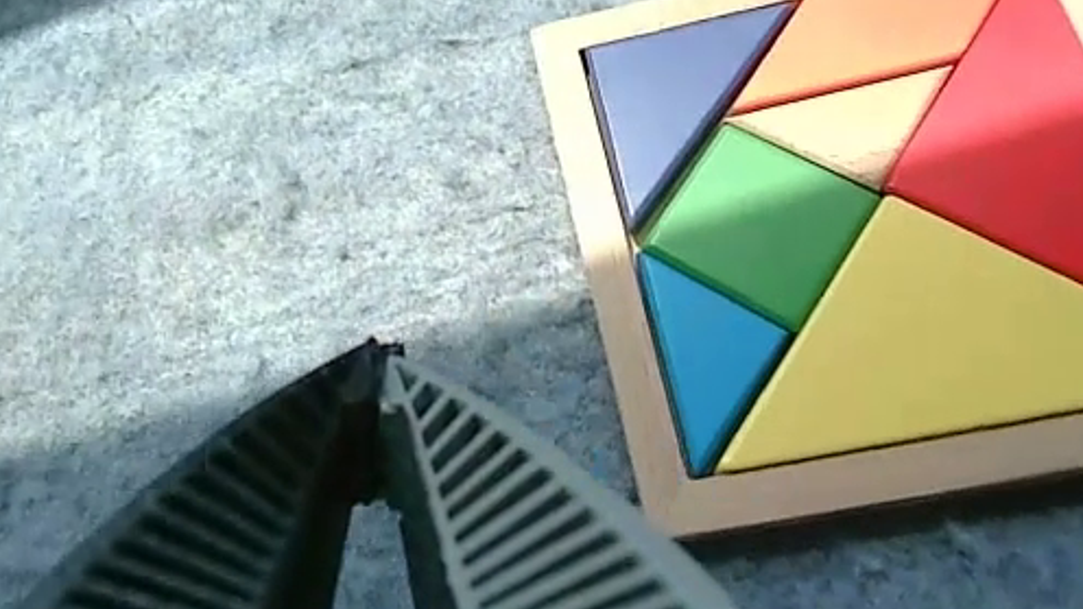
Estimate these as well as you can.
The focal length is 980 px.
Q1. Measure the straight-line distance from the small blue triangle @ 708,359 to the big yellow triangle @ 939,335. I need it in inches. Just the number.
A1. 1.7

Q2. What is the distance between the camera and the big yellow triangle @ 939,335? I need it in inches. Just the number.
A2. 7.6

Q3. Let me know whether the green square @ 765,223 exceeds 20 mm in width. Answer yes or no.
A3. yes

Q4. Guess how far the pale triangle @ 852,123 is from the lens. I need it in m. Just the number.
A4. 0.217

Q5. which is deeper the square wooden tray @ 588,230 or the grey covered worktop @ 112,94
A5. grey covered worktop

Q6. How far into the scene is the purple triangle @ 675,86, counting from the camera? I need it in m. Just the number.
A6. 0.232

